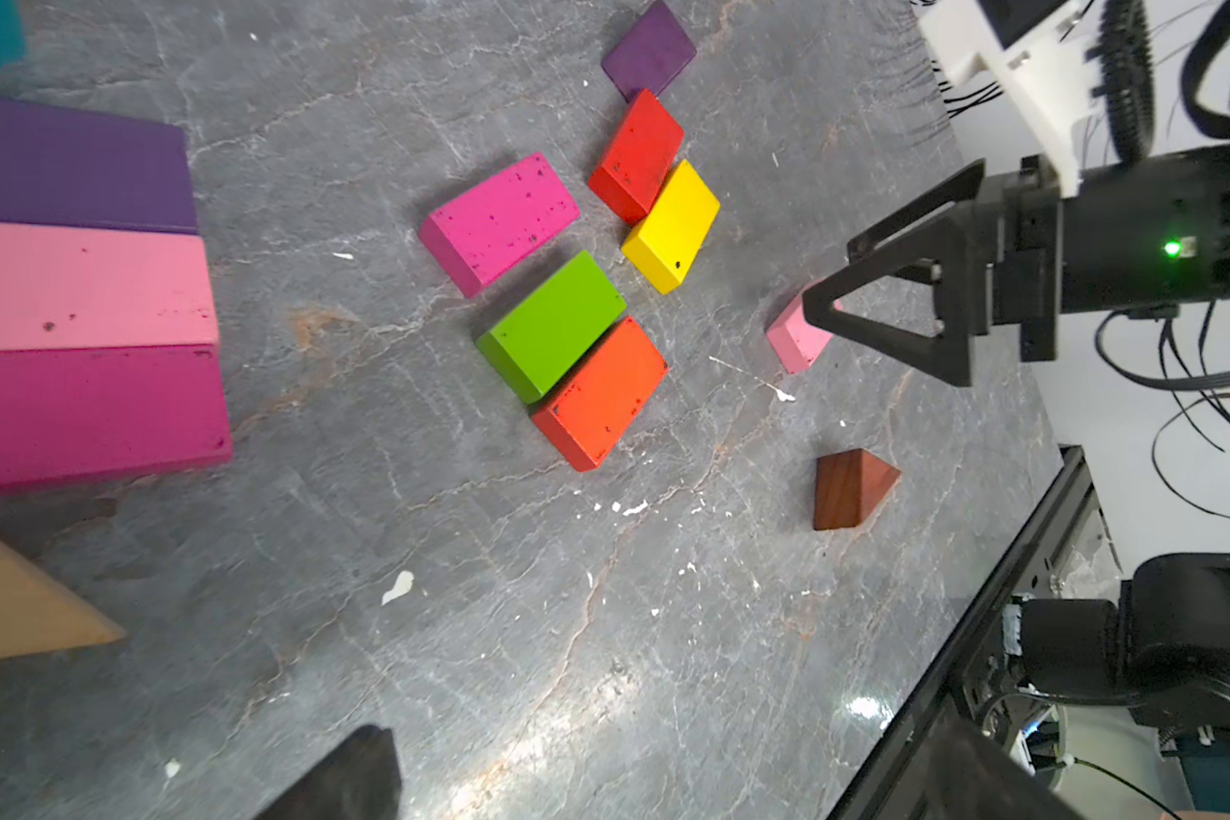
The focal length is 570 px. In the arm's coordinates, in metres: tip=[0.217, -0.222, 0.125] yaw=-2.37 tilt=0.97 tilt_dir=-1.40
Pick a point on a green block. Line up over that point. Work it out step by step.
Green block: at (538, 343)
Spot straight below the gripper: (428, 679)
Gap right in the picture ≈ 0.025 m
Gap up in the picture ≈ 0.110 m
Picture right, in the arm's axes = (cos(yaw), sin(yaw)) = (cos(-2.37), sin(-2.37)) = (-0.717, -0.697)
Picture up, in the arm's axes = (-sin(yaw), cos(yaw)) = (0.697, -0.717)
Move = gap right × picture right + gap up × picture up = 0.025 × (-0.717, -0.697) + 0.110 × (0.697, -0.717) = (0.059, -0.096) m
Goal = tip + move = (0.217, -0.222) + (0.059, -0.096) = (0.276, -0.318) m
Length of the move = √(0.059² + (-0.096)²) = 0.113 m
Already lined up (within 0.02 m)? 0.113 ≥ 0.02, so no
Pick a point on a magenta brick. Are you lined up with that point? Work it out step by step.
Magenta brick: at (515, 212)
Spot straight below the gripper: (428, 679)
Gap right in the picture ≈ 0.011 m
Gap up in the picture ≈ 0.156 m
Picture right, in the arm's axes = (cos(yaw), sin(yaw)) = (cos(-2.37), sin(-2.37)) = (-0.717, -0.697)
Picture up, in the arm's axes = (-sin(yaw), cos(yaw)) = (0.697, -0.717)
Move = gap right × picture right + gap up × picture up = 0.011 × (-0.717, -0.697) + 0.156 × (0.697, -0.717) = (0.101, -0.120) m
Goal = tip + move = (0.217, -0.222) + (0.101, -0.120) = (0.318, -0.342) m
Length of the move = √(0.101² + (-0.120)²) = 0.157 m
Lined up (within 0.02 m)? 0.157 ≥ 0.02, so no
